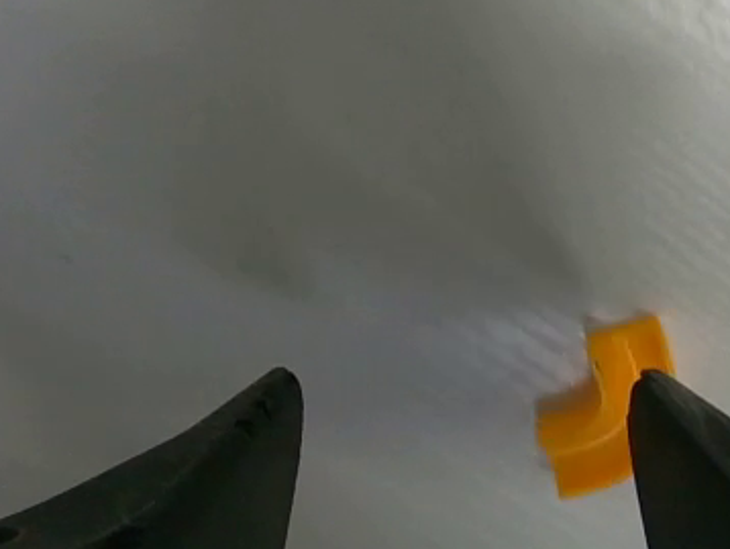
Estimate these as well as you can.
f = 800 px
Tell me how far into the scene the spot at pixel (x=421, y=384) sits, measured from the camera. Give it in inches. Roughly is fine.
approx. 7 in

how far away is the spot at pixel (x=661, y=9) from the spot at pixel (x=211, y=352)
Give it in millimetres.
approx. 115 mm

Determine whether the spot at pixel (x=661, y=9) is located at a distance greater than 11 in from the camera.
nope

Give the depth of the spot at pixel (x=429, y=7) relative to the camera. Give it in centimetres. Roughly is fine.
approx. 14 cm

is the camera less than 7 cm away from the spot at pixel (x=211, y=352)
nope

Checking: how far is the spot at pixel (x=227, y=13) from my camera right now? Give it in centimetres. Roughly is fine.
approx. 15 cm

